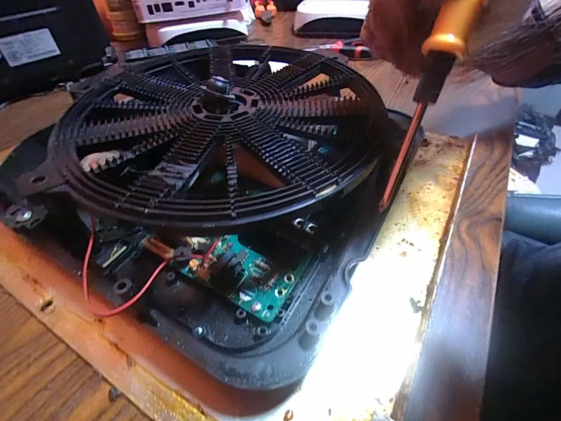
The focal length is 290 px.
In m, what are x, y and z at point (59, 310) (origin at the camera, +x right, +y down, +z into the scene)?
(-0.139, 0.063, 0.185)

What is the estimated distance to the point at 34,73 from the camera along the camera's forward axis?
387mm

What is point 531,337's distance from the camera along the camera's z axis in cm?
32.5

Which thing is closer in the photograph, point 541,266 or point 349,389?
point 349,389

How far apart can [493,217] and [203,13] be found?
50.7cm

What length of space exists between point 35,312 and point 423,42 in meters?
0.271

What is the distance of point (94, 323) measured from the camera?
17.9 centimetres

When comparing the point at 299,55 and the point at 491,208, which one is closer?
the point at 491,208

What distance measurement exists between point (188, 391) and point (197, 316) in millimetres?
40

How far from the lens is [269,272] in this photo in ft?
0.624

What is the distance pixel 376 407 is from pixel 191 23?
558 millimetres

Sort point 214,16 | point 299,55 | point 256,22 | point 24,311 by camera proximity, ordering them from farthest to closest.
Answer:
point 256,22
point 214,16
point 299,55
point 24,311

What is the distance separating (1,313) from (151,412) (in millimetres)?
126

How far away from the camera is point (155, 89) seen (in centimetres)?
24.6

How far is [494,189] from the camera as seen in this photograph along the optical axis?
0.851 feet

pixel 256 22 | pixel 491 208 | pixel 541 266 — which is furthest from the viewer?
pixel 256 22

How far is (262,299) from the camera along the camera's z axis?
177 mm

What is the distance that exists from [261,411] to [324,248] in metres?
0.100

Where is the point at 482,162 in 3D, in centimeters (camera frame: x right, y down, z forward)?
(19.5, -4.7, 28.5)

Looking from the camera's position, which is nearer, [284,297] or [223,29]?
[284,297]

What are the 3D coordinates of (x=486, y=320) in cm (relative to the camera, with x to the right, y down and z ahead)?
(12.6, 6.7, 18.0)

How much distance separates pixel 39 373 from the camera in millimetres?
164

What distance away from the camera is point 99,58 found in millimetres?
435
